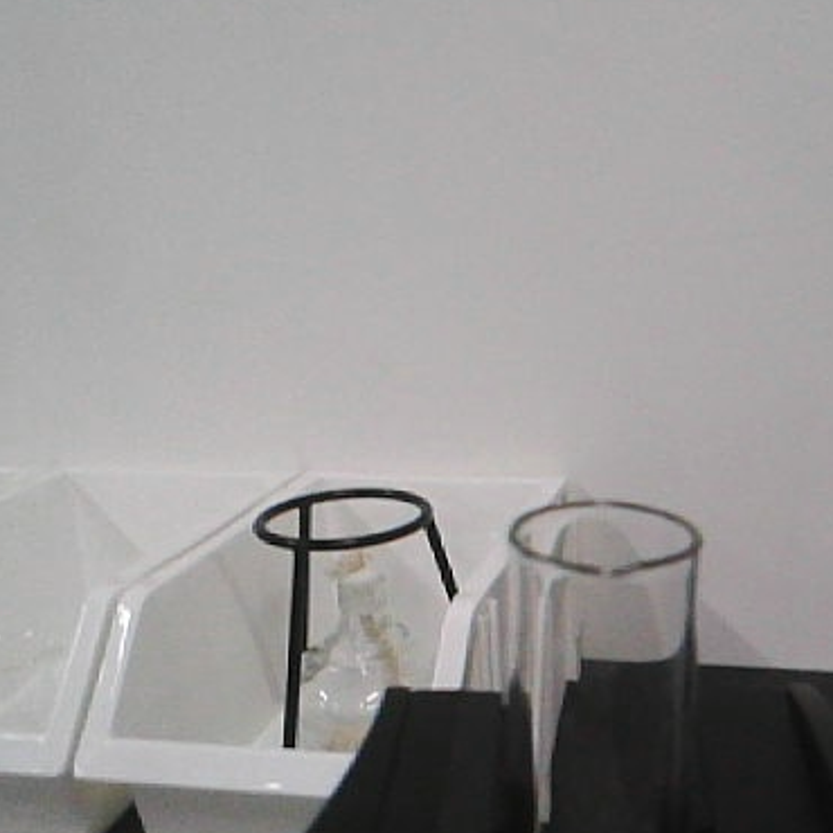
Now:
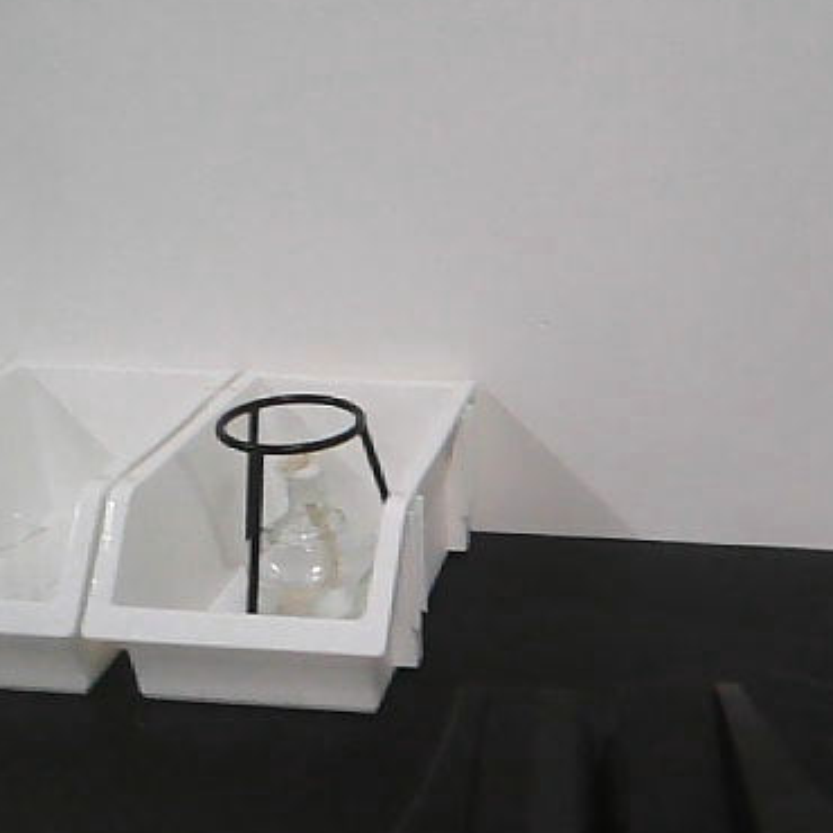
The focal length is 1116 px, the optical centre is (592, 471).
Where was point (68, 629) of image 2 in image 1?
[58, 766]
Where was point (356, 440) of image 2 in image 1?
[421, 535]
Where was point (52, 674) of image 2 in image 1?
[45, 825]
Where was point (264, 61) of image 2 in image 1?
[333, 118]
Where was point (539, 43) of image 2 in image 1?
[641, 79]
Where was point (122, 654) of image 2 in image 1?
[131, 802]
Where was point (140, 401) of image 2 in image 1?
[191, 509]
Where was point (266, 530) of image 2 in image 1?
[315, 649]
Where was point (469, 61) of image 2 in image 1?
[561, 104]
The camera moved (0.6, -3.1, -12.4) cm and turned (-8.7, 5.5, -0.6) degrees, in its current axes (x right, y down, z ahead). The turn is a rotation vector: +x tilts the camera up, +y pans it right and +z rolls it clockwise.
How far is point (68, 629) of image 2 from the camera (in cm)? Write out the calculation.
Match in image 1: (58, 766)
Lens distortion: small
Corrected for the turn = (58, 766) rotated by (8.7, -5.5, 0.6) degrees = (-65, 595)
Parallax in x = -65 - 68 = -133 px
Pixels from centre = -65 - 592 = -657 px
Depth = (focal length * move right - pixels from centre * move ahead) / parallax = (1116 * 0.6 - (-657) * (-12.4)) / (-133) = (669.6 - 8146.8) / (-133) = -7477.2 / (-133) = 56.2 cm
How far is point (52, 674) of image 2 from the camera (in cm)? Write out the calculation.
Match in image 1: (45, 825)
Lens distortion: small
Corrected for the turn = (45, 825) rotated by (8.7, -5.5, 0.6) degrees = (-75, 653)
Parallax in x = -75 - 52 = -127 px
Pixels from centre = -75 - 592 = -667 px
Depth = (focal length * move right - pixels from centre * move ahead) / parallax = (1116 * 0.6 - (-667) * (-12.4)) / (-127) = (669.6 - 8270.8) / (-127) = -7601.2 / (-127) = 59.9 cm
